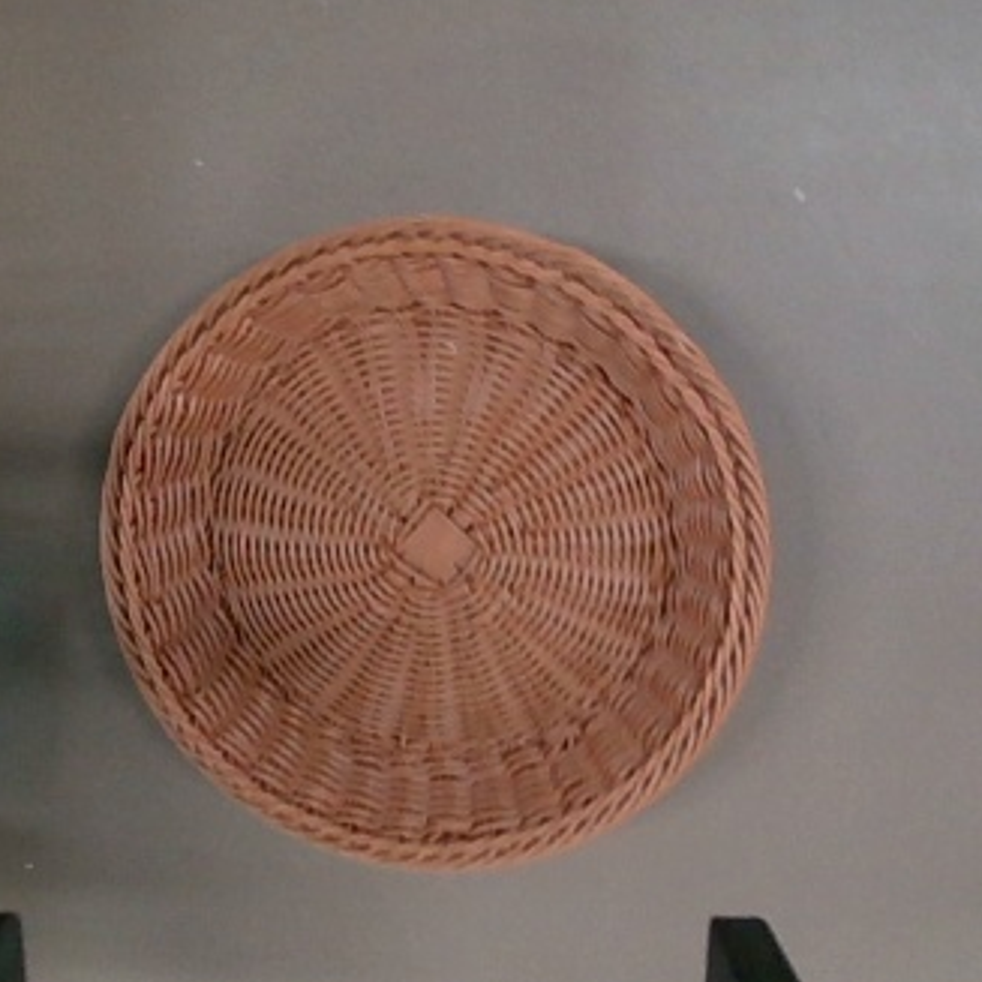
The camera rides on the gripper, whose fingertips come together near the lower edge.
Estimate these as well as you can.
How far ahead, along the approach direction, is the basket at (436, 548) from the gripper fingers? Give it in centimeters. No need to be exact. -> ~39cm
